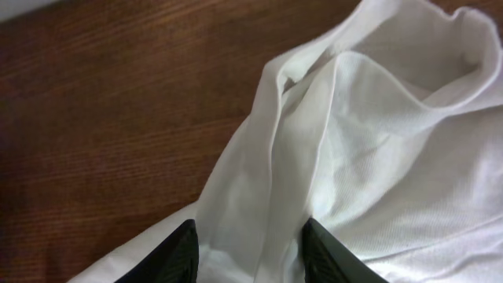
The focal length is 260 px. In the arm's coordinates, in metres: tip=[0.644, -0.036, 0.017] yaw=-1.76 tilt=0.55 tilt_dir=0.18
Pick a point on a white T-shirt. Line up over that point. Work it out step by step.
White T-shirt: pixel (364, 150)
Where the gripper would land: (256, 223)
Gap right in the picture ≈ 0.043 m
Gap up in the picture ≈ 0.031 m
Picture right, in the arm's axes = (cos(yaw), sin(yaw)) = (cos(-1.76), sin(-1.76)) = (-0.188, -0.982)
Picture up, in the arm's axes = (-sin(yaw), cos(yaw)) = (0.982, -0.188)
Move = gap right · picture right + gap up · picture up = 0.043 · (-0.188, -0.982) + 0.031 · (0.982, -0.188) = (0.022, -0.048) m
Target = tip + move = (0.644, -0.036) + (0.022, -0.048) = (0.666, -0.084) m
Distance to move = √(0.022² + (-0.048)²) = 0.053 m
Already lined up (within 0.02 m)? 0.053 ≥ 0.02, so no
